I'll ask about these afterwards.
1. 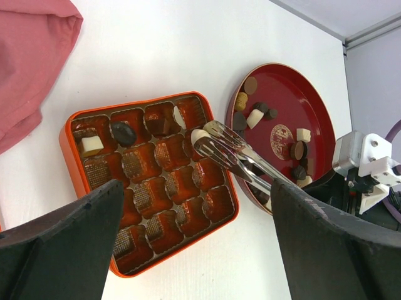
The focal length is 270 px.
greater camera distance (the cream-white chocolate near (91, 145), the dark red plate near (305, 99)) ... dark red plate
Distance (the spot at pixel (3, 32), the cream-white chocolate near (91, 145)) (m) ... 0.13
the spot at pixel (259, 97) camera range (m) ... 0.51
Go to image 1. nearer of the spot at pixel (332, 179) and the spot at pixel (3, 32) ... spot at pixel (3, 32)
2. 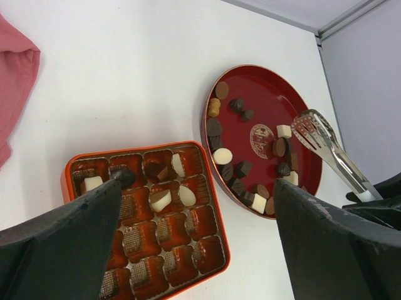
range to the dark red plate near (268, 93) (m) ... 0.57
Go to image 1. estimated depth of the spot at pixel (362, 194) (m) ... 0.27
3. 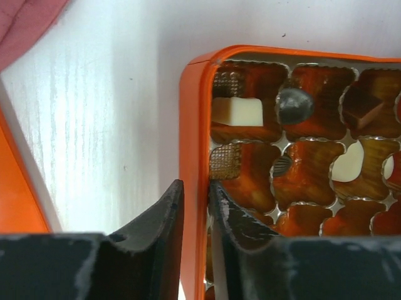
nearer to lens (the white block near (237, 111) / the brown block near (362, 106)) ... white block
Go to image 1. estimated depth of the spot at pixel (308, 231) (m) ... 0.10
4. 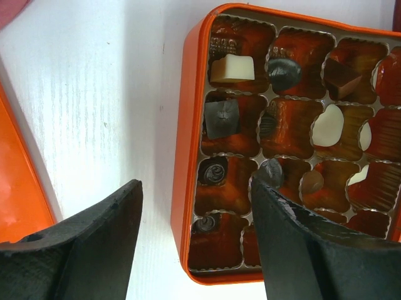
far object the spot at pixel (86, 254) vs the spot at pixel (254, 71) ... spot at pixel (254, 71)
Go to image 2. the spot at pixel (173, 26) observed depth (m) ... 0.49
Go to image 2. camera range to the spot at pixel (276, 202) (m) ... 0.14
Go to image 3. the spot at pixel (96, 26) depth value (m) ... 0.16
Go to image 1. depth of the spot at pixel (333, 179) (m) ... 0.32
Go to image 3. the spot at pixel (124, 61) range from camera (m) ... 0.16
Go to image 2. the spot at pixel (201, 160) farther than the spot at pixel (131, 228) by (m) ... 0.06
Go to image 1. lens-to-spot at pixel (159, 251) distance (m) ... 0.31
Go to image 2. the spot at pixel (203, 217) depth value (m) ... 0.38
